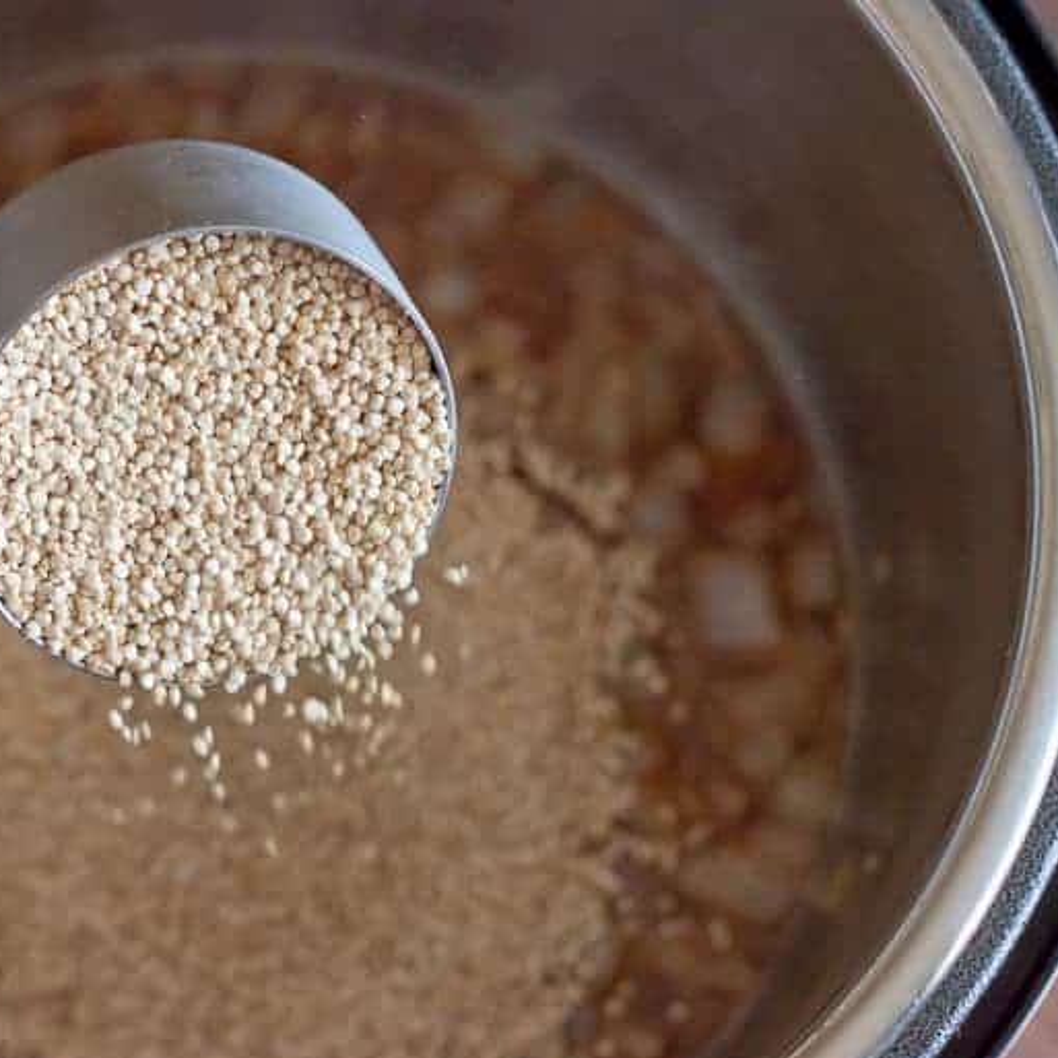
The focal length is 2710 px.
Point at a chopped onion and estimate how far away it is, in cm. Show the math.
Pixel: (735, 601)
Edges: (706, 553), (759, 648)
Size in the image = √((759 − 706)² + (648 − 553)²) = 109 px
Actual size ≈ 2.0 cm
Depth = focal length × actual size / size in the image = 2710 × 2.0 / 109 = 49.7 cm
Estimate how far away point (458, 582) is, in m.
0.489
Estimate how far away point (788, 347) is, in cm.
49.7
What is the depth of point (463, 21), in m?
0.486
